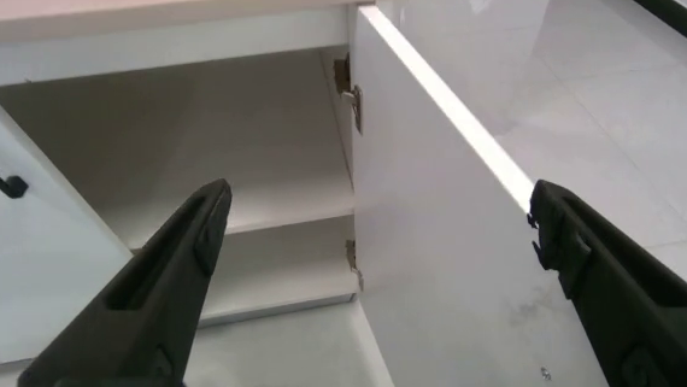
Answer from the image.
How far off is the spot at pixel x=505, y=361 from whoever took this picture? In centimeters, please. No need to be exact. 26 centimeters
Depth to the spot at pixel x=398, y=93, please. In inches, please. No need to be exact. 12 inches
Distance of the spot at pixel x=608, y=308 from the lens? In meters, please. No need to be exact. 0.08 meters
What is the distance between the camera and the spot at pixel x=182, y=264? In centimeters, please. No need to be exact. 9 centimeters
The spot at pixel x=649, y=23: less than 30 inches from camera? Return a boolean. false
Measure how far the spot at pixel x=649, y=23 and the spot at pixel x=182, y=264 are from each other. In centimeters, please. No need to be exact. 222 centimeters
